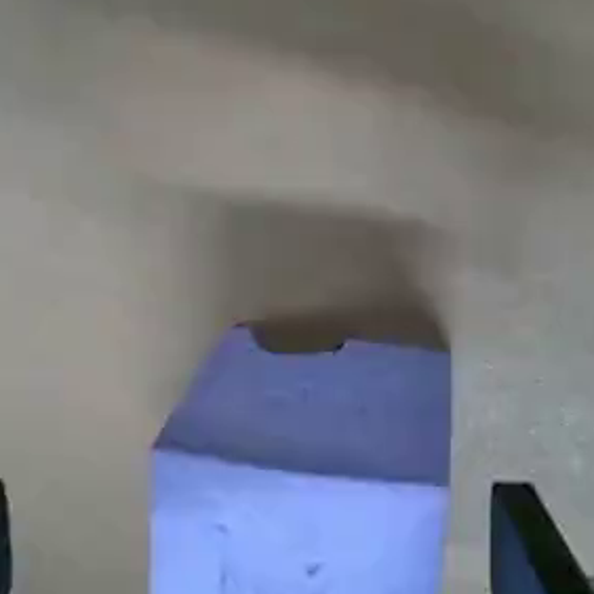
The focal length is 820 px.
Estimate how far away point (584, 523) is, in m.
0.210
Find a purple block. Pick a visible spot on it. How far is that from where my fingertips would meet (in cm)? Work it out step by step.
Where the fingertips would meet: pixel (257, 489), depth ~ 15.6 cm
Purple block: pixel (302, 557), depth ~ 14.5 cm
Forward = object depth - fingertip depth = 14.5 - 15.6 = -1.1 cm
Right of the fingertips ~ 0.9 cm
Down from the fingertips ~ 0.8 cm
Total distance = sqrt(forward**2 + right**2 + down**2) = sqrt((-1.1)**2 + 0.9**2 + 0.8**2) = 1.6 cm
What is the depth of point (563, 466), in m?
0.207
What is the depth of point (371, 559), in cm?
14.3
